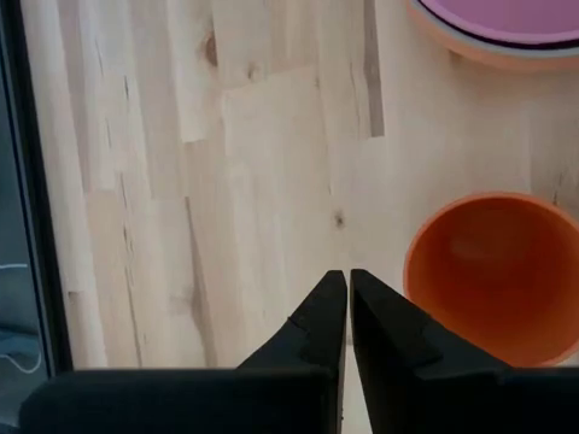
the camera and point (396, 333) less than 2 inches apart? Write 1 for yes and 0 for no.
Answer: 0
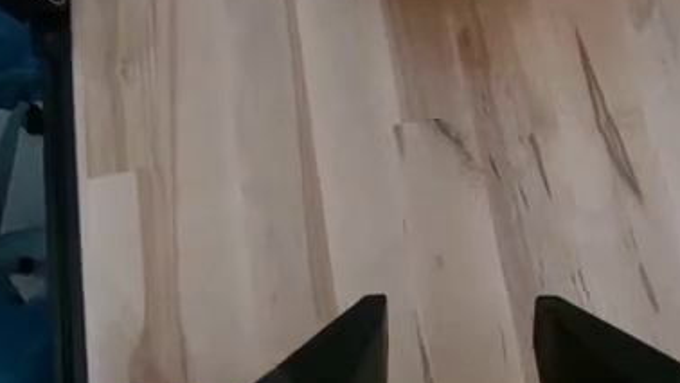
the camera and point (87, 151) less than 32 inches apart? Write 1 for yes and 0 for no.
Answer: 1
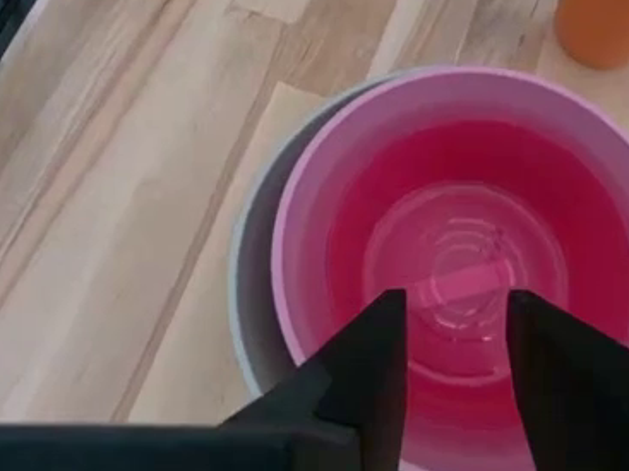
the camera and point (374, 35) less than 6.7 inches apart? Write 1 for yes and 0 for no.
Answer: 0
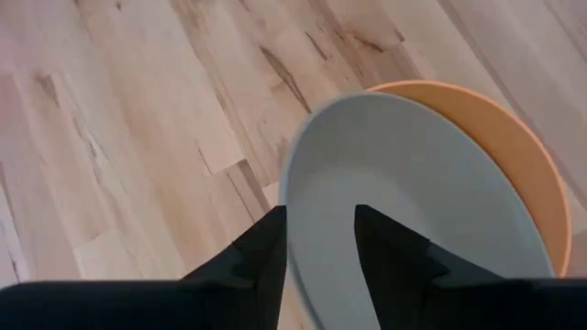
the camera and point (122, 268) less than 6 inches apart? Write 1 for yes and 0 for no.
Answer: 0
